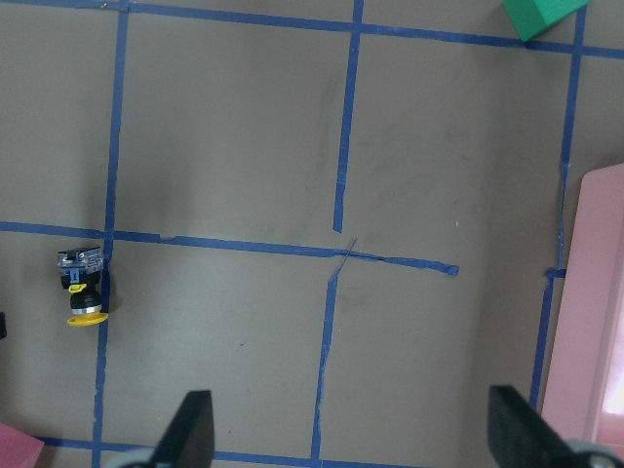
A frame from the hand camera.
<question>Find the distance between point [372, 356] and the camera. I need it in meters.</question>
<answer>0.495 m.</answer>
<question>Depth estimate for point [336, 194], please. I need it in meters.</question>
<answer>It's 0.485 m away.</answer>
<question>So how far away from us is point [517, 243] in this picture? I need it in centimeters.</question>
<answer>About 48.9 cm.</answer>
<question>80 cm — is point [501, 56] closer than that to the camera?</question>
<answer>yes</answer>
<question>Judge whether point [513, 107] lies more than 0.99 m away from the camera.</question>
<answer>no</answer>
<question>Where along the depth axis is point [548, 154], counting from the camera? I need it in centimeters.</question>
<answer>I'd estimate 48.3 cm.</answer>
